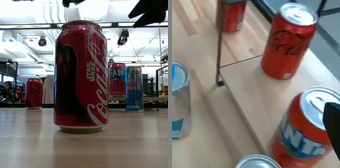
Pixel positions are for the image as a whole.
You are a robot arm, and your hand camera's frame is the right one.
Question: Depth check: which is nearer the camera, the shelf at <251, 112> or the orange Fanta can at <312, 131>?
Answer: The orange Fanta can.

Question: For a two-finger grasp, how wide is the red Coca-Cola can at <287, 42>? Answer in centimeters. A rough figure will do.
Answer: 6 cm.

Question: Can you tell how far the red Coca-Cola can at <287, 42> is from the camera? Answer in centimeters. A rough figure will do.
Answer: 34 cm.

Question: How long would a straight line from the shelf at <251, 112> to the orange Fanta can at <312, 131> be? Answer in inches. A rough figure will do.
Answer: 6 in.

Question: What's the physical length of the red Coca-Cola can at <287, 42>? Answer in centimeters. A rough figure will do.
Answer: 13 cm.

